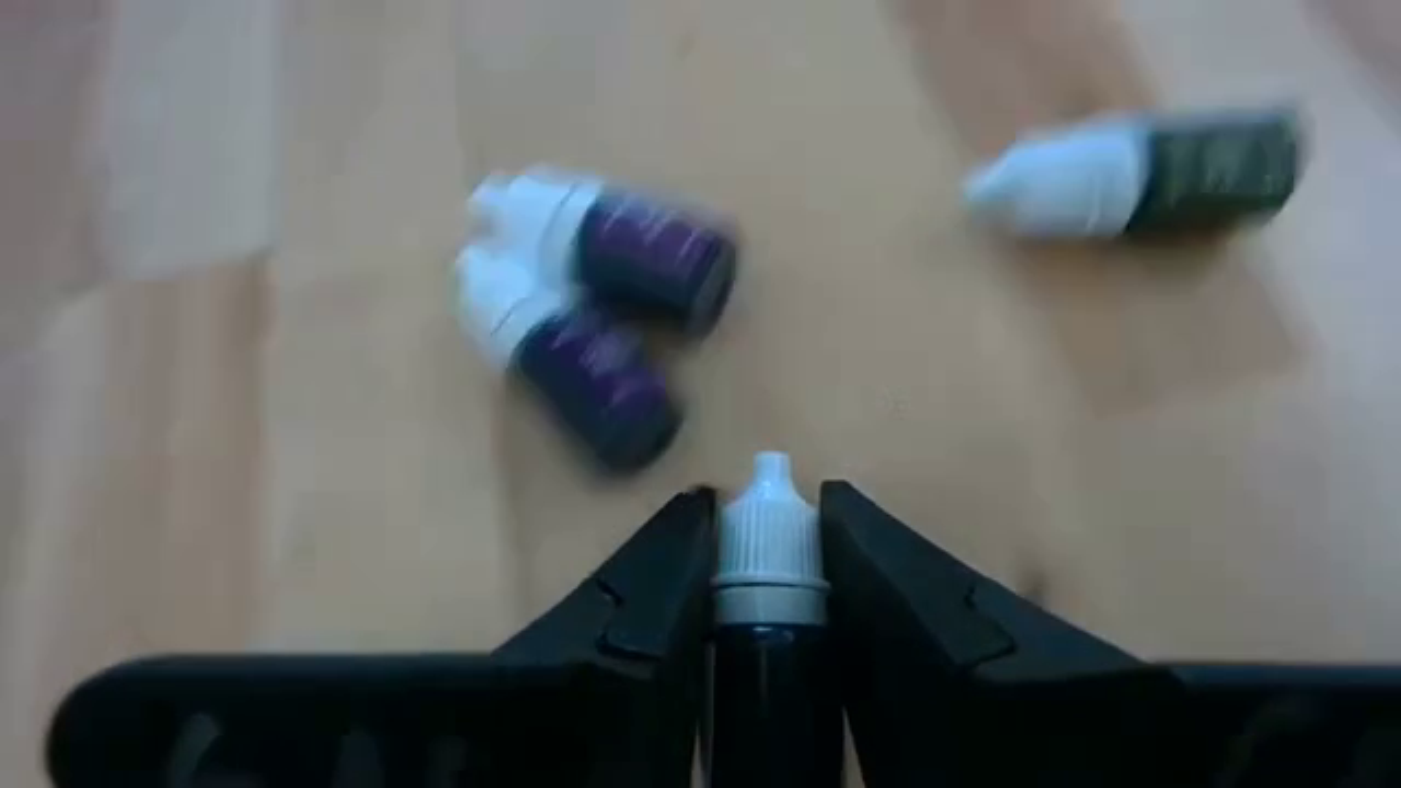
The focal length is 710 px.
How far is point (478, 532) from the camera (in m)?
0.104
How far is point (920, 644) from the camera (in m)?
0.066
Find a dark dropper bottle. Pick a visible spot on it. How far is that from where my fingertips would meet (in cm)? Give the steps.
Where the fingertips would meet: pixel (770, 524), depth ≈ 11.0 cm
Dark dropper bottle: pixel (776, 690), depth ≈ 8.4 cm
Forward = object depth - fingertip depth = 8.4 - 11.0 = -2.6 cm
Right of the fingertips ≈ -0.2 cm
Down from the fingertips ≈ 1.5 cm
Straight-line distance = √(forward² + right² + down²) = √((-2.6)² + (-0.2)² + 1.5²) = 3.0 cm
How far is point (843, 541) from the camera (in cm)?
8.8
